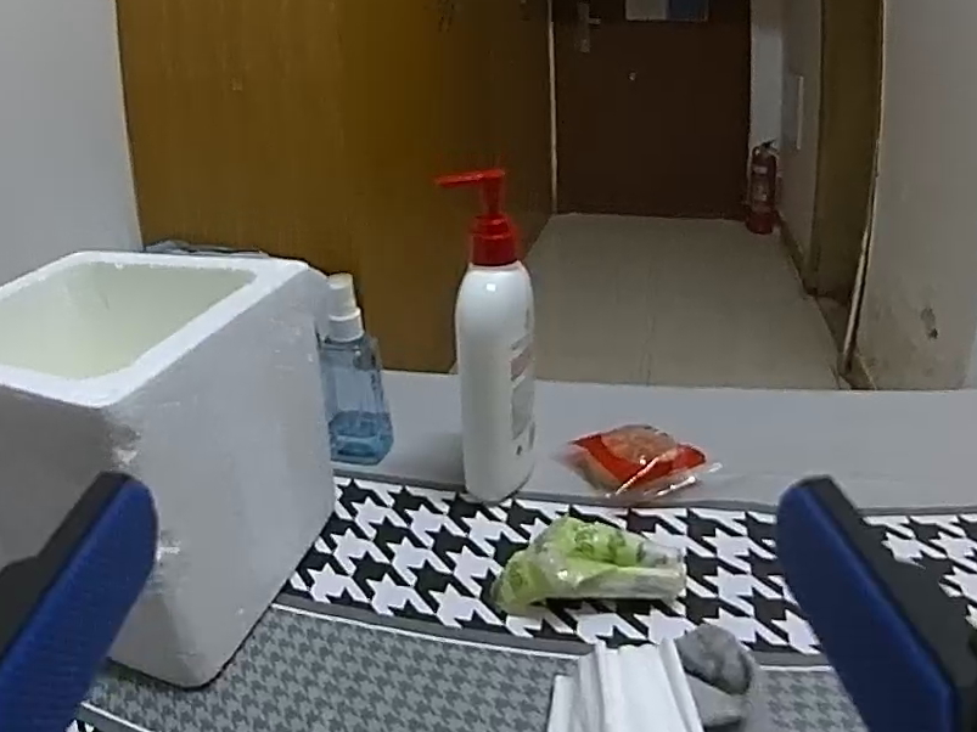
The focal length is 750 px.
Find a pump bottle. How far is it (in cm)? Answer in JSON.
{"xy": [494, 364], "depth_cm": 42.2}
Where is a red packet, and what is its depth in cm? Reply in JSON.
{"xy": [640, 457], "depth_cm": 44.7}
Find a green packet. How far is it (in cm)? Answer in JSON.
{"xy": [585, 564], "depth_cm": 34.4}
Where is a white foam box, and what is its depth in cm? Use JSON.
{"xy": [123, 412], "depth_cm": 25.5}
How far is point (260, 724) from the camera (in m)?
0.284
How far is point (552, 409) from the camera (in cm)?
55.8
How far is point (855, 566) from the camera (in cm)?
8.1
